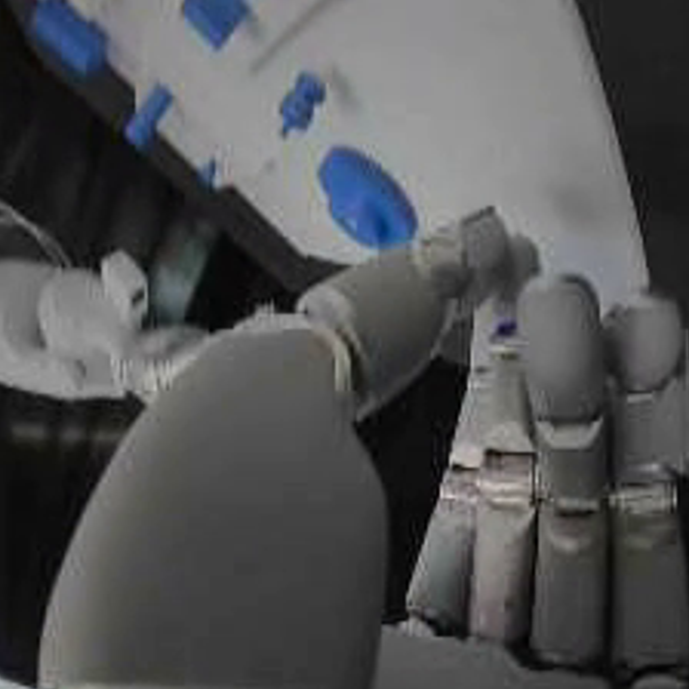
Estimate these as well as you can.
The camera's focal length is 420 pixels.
**Along the viewing direction, how far away is the spot at pixel <478, 173>?
1) 16.2 centimetres
2) 8.7 centimetres**
1) 16.2 centimetres

**the spot at pixel <484, 96> vs the spot at pixel <342, 124>, which is further away
1) the spot at pixel <484, 96>
2) the spot at pixel <342, 124>**
2) the spot at pixel <342, 124>

**How much distance separates the camera from the spot at pixel <613, 201>?
1) 22.8 centimetres
2) 11.9 centimetres**
2) 11.9 centimetres

**how far away is the spot at pixel <629, 281> from the camera in this shot
1) 66.0 centimetres
2) 30.5 centimetres
3) 14.1 centimetres
4) 6.5 centimetres**
3) 14.1 centimetres

**Is the spot at pixel <229, 19> located more distant from the camera compared to the spot at pixel <453, 35>?
1) No
2) Yes**
2) Yes

**Tell me how far it is between the spot at pixel <342, 124> and the spot at pixel <229, 19>.
1) 10.3 centimetres
2) 21.6 centimetres
3) 14.9 centimetres
4) 7.1 centimetres**
4) 7.1 centimetres

**Please determine how far apart the spot at pixel <629, 281> and the spot at pixel <453, 35> are.
1) 3.2 centimetres
2) 17.5 centimetres
3) 5.7 centimetres
4) 10.0 centimetres**
4) 10.0 centimetres

